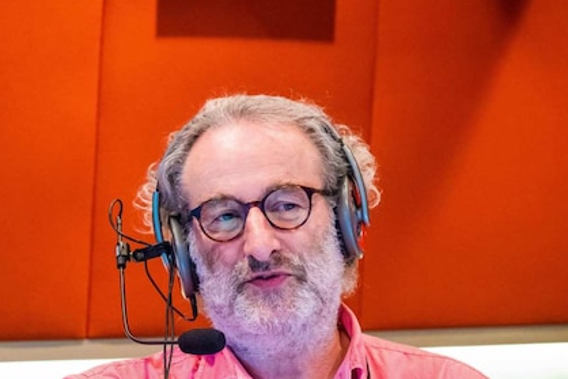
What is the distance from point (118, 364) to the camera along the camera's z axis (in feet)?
5.86

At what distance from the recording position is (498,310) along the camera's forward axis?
124 inches

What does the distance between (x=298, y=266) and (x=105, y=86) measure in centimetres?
111

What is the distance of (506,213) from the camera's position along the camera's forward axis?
3113mm

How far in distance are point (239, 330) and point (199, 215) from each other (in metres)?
0.19

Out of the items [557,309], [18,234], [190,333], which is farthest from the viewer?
[557,309]

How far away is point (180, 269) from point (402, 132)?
136 cm

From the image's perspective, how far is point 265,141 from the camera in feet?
5.76

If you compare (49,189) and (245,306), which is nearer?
(245,306)

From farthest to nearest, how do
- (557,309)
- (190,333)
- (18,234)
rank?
(557,309)
(18,234)
(190,333)

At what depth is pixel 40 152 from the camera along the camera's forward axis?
2.59m

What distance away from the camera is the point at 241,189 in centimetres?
172

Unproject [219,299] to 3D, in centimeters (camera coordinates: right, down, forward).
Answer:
(-10, 17, 171)

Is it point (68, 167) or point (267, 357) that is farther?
point (68, 167)

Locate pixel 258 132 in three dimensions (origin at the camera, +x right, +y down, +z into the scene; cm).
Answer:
(-4, -9, 177)

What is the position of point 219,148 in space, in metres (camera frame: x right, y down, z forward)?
(-0.10, -0.06, 1.76)

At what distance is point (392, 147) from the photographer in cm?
295

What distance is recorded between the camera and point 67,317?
8.80ft

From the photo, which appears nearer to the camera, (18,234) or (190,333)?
(190,333)

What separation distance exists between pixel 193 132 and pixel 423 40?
1.28 m

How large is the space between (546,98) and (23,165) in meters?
1.45

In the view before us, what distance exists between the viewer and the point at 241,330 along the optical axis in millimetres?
1701

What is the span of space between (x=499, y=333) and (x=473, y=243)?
26 cm
